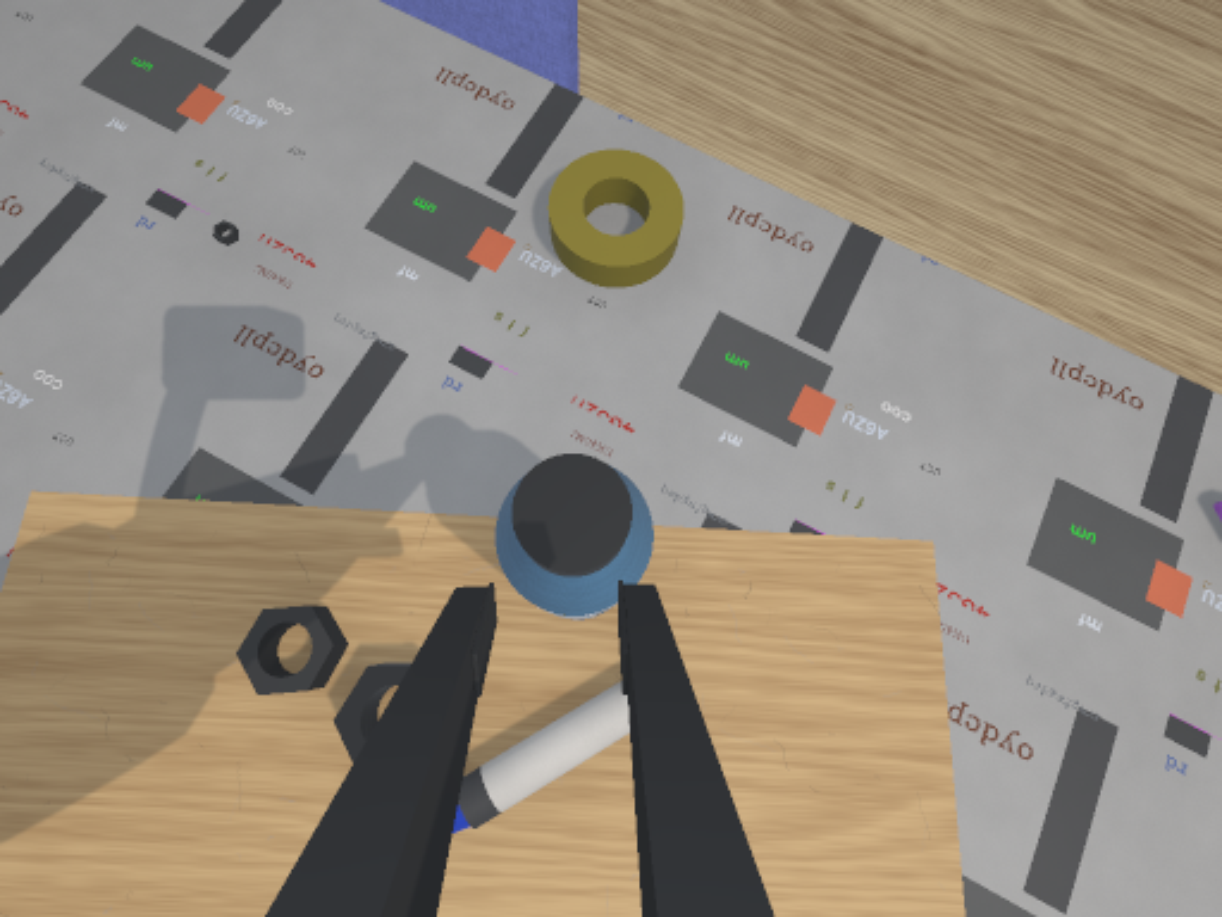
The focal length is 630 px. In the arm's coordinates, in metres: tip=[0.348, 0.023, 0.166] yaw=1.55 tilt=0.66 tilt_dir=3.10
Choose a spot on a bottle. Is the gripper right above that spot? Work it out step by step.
Bottle: at (574, 536)
Where the gripper would land if lowered straight down: (568, 611)
Error right in the image ≈ 0.003 m
Error up in the image ≈ 0.017 m
Image right, in the arm's axes = (cos(yaw), sin(yaw)) = (cos(1.55), sin(1.55)) = (0.021, 1.000)
Image up, in the arm's axes = (-sin(yaw), cos(yaw)) = (-1.000, 0.021)
Move = error right × image right + error up × image up = 0.003 × (0.021, 1.000) + 0.017 × (-1.000, 0.021) = (-0.017, 0.003) m
New position = tip + move = (0.348, 0.023) + (-0.017, 0.003) = (0.331, 0.026) m
Length of the move = √((-0.017)² + 0.003²) = 0.017 m
Lined up (within 0.02 m)? 0.017 < 0.02, so yes
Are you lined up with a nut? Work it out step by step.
Nut: at (268, 650)
Where the gripper would land if lowered straight down: (568, 611)
Error right in the image ≈ -0.122 m
Error up in the image ≈ -0.011 m
Image right, in the arm's axes = (cos(yaw), sin(yaw)) = (cos(1.55), sin(1.55)) = (0.021, 1.000)
Image up, in the arm's axes = (-sin(yaw), cos(yaw)) = (-1.000, 0.021)
Move = error right × image right + error up × image up = -0.122 × (0.021, 1.000) + (-0.011) × (-1.000, 0.021) = (0.008, -0.122) m
New position = tip + move = (0.348, 0.023) + (0.008, -0.122) = (0.356, -0.099) m
Length of the move = √(0.008² + (-0.122)²) = 0.122 m
Lined up (within 0.02 m)? 0.122 ≥ 0.02, so no
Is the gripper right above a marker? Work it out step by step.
Marker: at (542, 758)
Where the gripper would land if lowered straight down: (568, 611)
Error right in the image ≈ -0.012 m
Error up in the image ≈ -0.051 m
Image right, in the arm's axes = (cos(yaw), sin(yaw)) = (cos(1.55), sin(1.55)) = (0.021, 1.000)
Image up, in the arm's axes = (-sin(yaw), cos(yaw)) = (-1.000, 0.021)
Move = error right × image right + error up × image up = -0.012 × (0.021, 1.000) + (-0.051) × (-1.000, 0.021) = (0.051, -0.013) m
New position = tip + move = (0.348, 0.023) + (0.051, -0.013) = (0.399, 0.010) m
Length of the move = √(0.051² + (-0.013)²) = 0.053 m
Lined up (within 0.02 m)? 0.053 ≥ 0.02, so no
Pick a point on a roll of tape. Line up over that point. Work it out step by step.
Roll of tape: at (626, 189)
Where the gripper would land if lowered straight down: (568, 611)
Error right in the image ≈ 0.028 m
Error up in the image ≈ 0.205 m
Image right, in the arm's axes = (cos(yaw), sin(yaw)) = (cos(1.55), sin(1.55)) = (0.021, 1.000)
Image up, in the arm's axes = (-sin(yaw), cos(yaw)) = (-1.000, 0.021)
Move = error right × image right + error up × image up = 0.028 × (0.021, 1.000) + 0.205 × (-1.000, 0.021) = (-0.204, 0.032) m
New position = tip + move = (0.348, 0.023) + (-0.204, 0.032) = (0.144, 0.055) m
Length of the move = √((-0.204)² + 0.032²) = 0.206 m
Already lined up (within 0.02 m)? 0.206 ≥ 0.02, so no
